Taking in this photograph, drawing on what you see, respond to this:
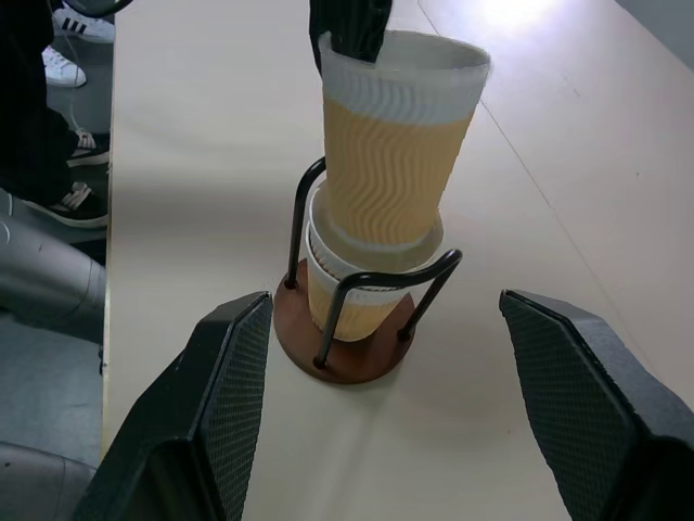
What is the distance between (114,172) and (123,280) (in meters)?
0.107

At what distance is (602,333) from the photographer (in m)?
0.075

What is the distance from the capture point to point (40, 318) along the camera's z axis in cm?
44.8

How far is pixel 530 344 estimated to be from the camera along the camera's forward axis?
0.298ft

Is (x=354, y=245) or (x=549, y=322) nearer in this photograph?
(x=549, y=322)

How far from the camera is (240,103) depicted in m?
0.425

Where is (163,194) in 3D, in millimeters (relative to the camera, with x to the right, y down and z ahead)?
(-148, -54, 354)

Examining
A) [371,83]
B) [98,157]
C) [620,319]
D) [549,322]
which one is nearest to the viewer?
[549,322]

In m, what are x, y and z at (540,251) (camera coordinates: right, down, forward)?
(0.183, -0.008, 0.393)

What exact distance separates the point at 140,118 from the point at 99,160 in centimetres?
107.4

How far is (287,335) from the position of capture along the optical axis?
29.8 centimetres

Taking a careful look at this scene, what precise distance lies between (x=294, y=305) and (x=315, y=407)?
72 mm

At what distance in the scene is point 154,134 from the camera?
0.387 m

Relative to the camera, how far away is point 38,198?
110.2 cm

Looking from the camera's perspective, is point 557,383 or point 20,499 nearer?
point 557,383

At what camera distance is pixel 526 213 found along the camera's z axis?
417 mm

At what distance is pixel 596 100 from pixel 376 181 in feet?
1.710

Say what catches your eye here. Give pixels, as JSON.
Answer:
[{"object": "wire cup holder", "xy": [349, 359]}]
